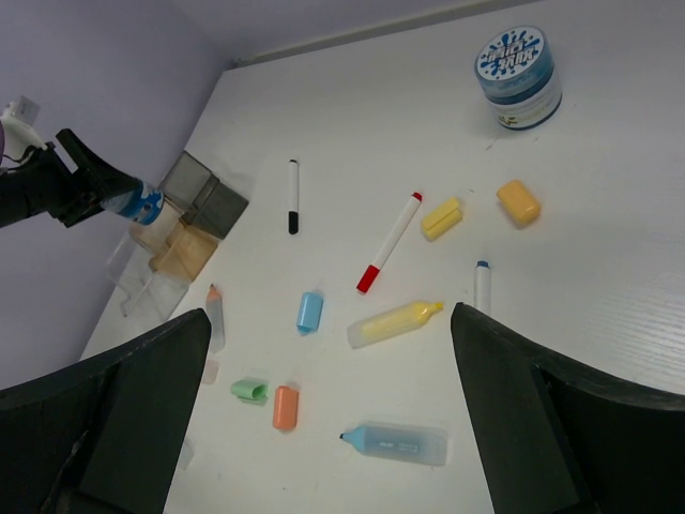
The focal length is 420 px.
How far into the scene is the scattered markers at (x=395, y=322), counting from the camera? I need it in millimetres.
It's about 407 mm away.
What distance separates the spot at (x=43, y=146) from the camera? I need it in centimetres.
It's 52 cm away.
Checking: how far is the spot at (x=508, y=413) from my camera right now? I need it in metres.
It's 0.10 m away.
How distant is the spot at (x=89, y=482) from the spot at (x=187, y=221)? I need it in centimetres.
approx 57 cm
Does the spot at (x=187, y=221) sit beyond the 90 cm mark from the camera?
no
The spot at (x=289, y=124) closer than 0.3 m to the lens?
no
